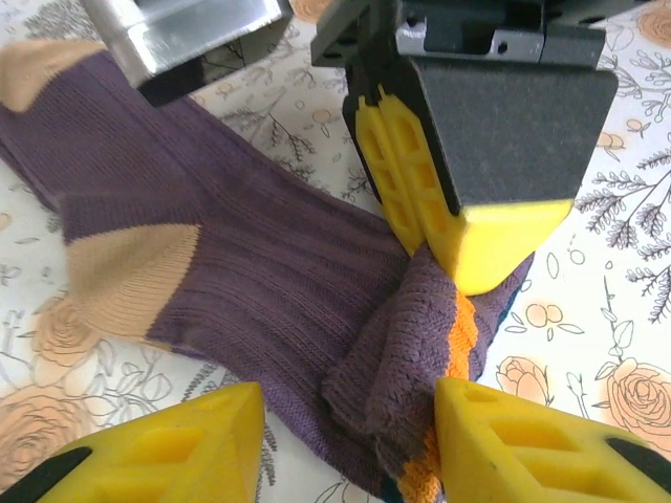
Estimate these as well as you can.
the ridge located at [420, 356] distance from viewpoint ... 102 millimetres
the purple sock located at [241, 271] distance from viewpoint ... 145 millimetres
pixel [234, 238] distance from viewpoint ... 156 millimetres
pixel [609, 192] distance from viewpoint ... 174 millimetres
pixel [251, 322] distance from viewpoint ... 132 millimetres
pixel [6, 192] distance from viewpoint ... 179 millimetres
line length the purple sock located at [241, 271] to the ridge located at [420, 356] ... 72 millimetres
